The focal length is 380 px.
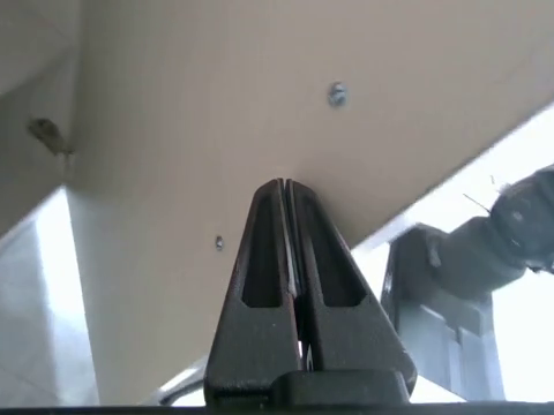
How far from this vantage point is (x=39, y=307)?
635mm

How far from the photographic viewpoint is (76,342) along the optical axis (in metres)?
0.636

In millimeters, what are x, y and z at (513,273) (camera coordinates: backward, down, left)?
(-392, 68, -239)

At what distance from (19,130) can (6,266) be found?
0.252 m

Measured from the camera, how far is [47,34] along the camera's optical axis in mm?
439

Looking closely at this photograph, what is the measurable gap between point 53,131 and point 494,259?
0.600 metres

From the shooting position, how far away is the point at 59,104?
0.515m

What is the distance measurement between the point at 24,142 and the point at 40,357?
35.4cm

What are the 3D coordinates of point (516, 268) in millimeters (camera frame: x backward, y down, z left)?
(-387, 61, -239)

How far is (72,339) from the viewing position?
2.086ft

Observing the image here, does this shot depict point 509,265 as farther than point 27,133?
No

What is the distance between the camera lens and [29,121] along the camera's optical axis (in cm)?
54.5

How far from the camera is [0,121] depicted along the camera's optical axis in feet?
1.837

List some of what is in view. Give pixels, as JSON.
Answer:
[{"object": "pale panel", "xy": [188, 115]}]

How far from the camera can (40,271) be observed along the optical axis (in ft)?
2.188

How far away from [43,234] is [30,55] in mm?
403
